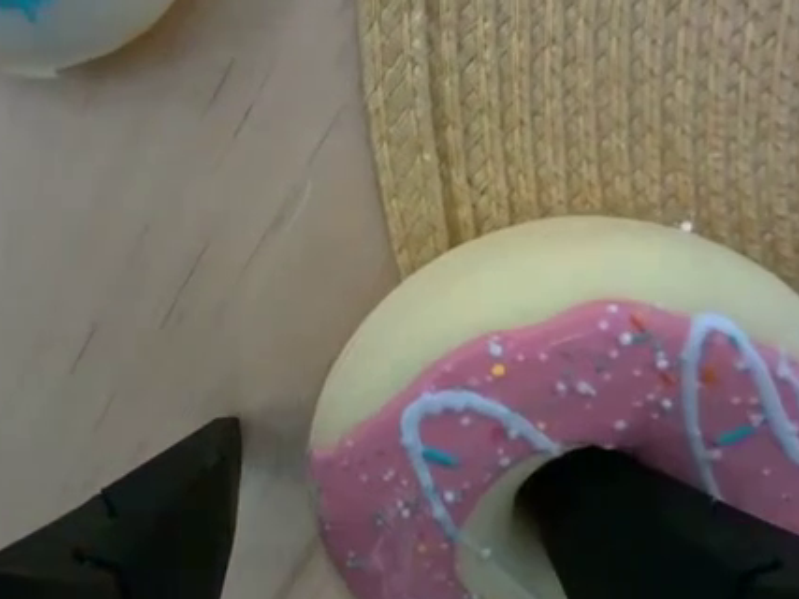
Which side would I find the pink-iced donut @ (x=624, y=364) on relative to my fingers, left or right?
right
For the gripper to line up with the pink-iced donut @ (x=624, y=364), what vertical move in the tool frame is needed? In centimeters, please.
up: 2.7 cm
